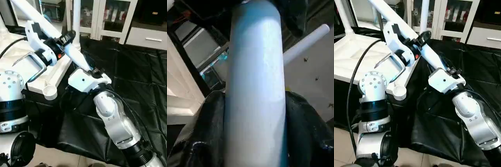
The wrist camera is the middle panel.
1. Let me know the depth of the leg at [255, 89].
Maybe 8.4 cm.
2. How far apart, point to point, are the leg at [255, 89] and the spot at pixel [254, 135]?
It comes to 2.4 cm.
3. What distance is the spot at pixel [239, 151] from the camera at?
Depth: 7.5 cm.
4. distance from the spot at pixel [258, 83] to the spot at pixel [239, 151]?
They're about 3.6 cm apart.
